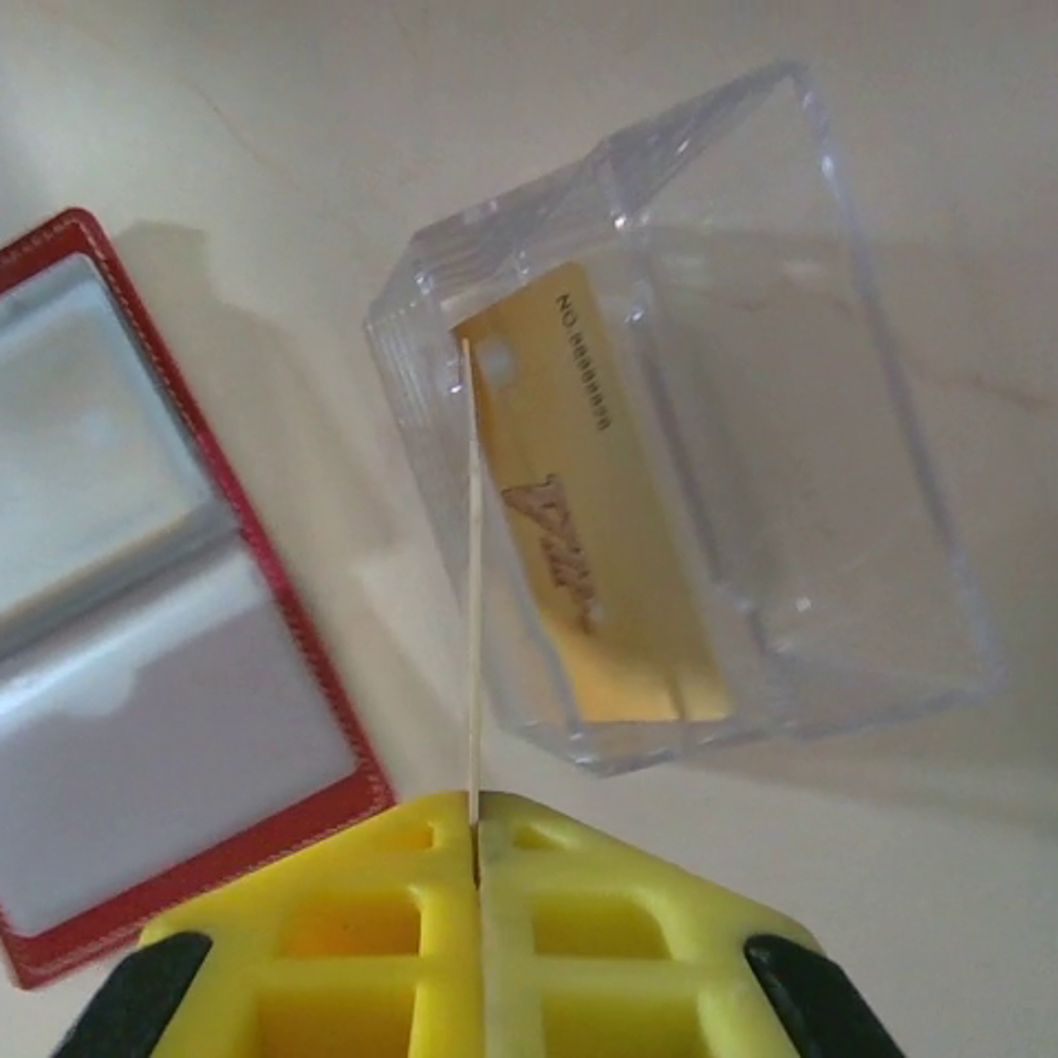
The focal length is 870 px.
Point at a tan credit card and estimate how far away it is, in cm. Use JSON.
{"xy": [565, 450], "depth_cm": 15.9}
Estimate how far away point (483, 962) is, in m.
0.060
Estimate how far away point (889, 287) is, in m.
0.189
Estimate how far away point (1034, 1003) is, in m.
0.197
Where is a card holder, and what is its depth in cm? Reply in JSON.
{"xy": [56, 578], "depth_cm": 19.5}
